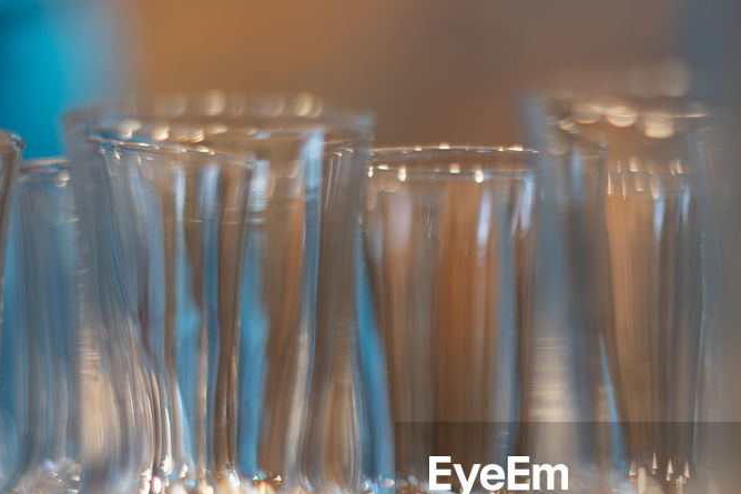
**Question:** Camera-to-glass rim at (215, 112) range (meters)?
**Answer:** 0.360 m

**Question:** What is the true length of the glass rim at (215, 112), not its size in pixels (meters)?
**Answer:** 0.045 m

